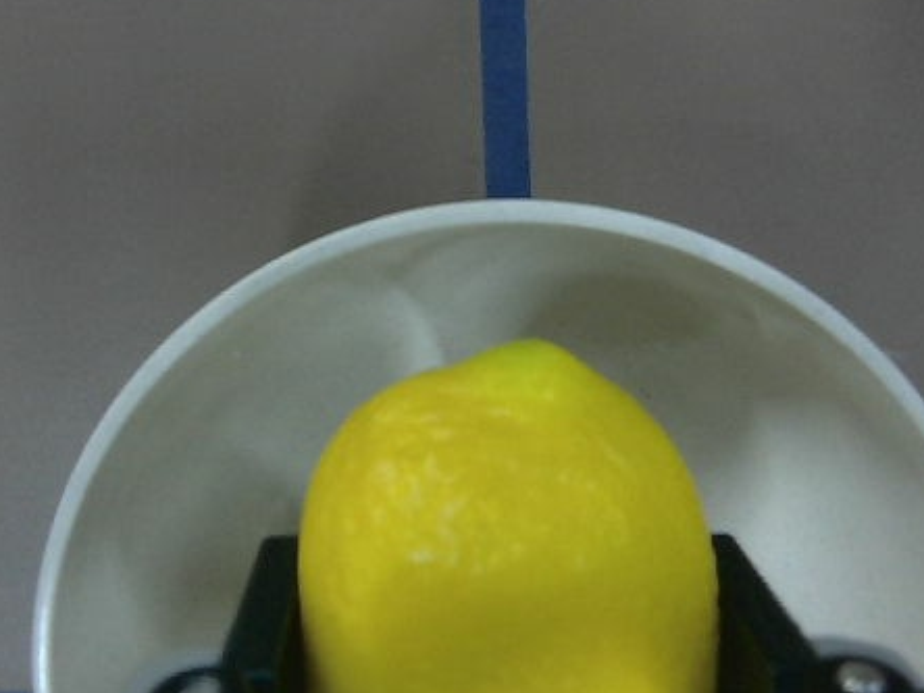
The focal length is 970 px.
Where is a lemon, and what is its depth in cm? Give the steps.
Location: (504, 537)
Opposite edges: (298, 537), (710, 537)
Apparent size = 710 − 298 = 412 px
Physical size ≈ 5.8 cm
Depth = focal length × physical size / apparent size = 970 × 5.8 / 412 = 13.7 cm
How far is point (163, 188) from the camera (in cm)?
21.6
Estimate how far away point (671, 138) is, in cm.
20.8
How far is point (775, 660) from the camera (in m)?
0.116
